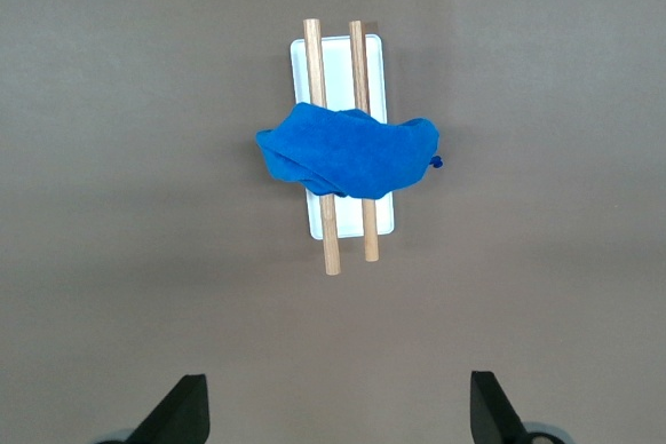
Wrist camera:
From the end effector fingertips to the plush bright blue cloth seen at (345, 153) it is 0.255 m.
